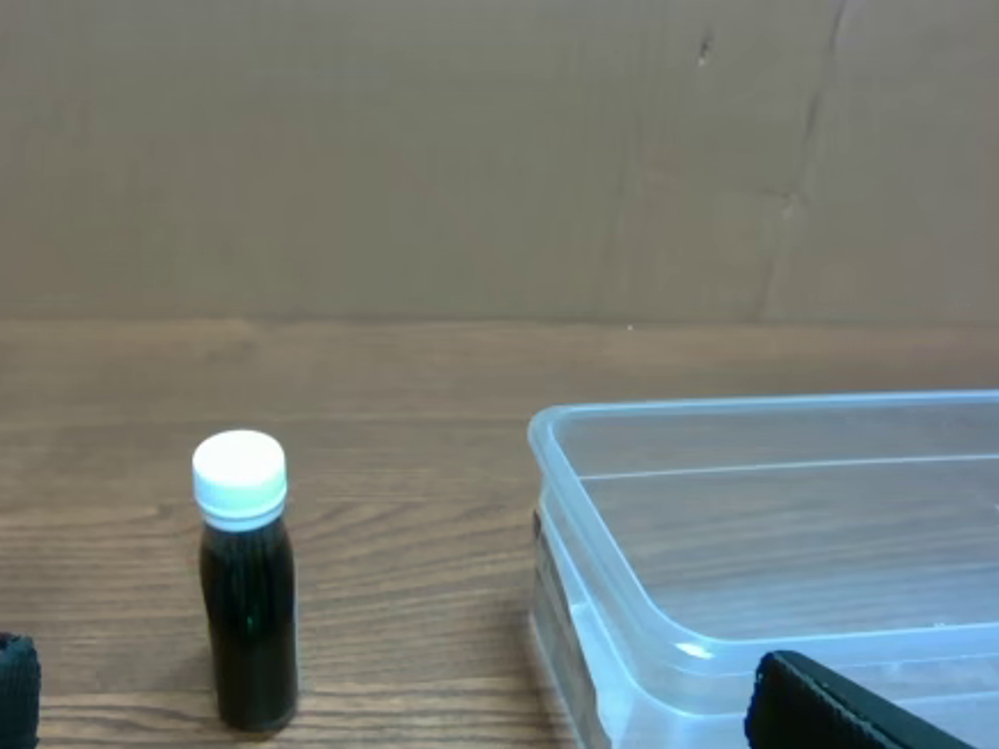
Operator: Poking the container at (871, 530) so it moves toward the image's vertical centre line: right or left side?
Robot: Right.
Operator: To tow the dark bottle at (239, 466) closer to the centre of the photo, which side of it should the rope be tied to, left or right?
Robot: Right.
